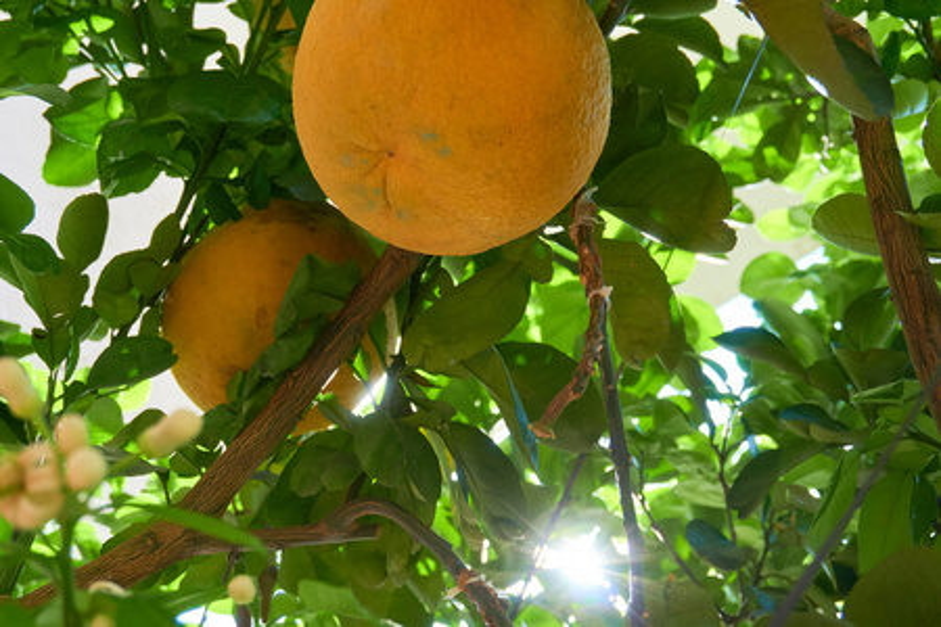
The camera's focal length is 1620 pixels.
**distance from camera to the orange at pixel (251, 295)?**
721 millimeters

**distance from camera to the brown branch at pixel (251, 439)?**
677 millimeters

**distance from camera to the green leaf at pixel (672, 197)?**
696 millimeters

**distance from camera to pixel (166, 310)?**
762 millimeters

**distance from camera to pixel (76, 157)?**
883 millimeters

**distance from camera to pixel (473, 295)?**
689 millimeters

